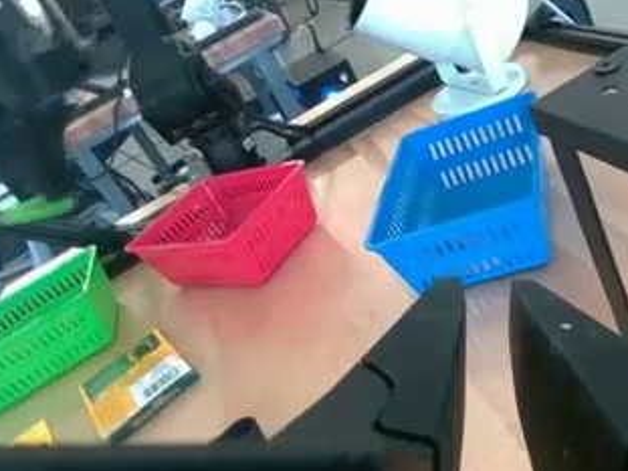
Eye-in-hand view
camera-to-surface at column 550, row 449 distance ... 8.2 cm.
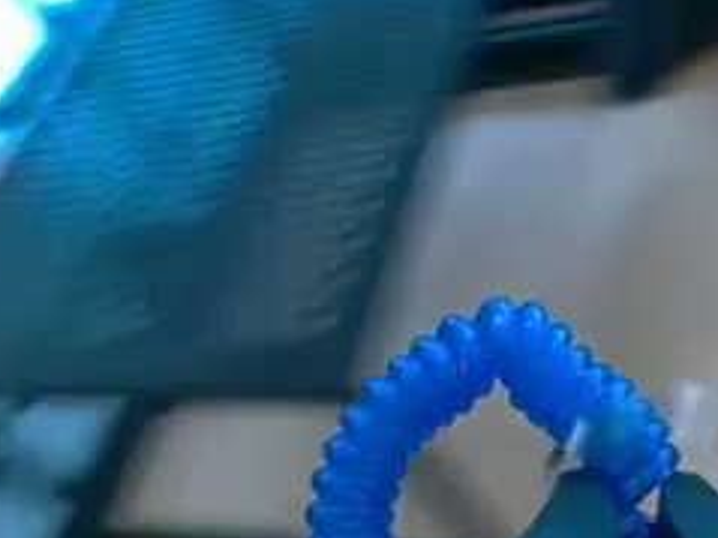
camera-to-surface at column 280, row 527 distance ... 46.7 cm.
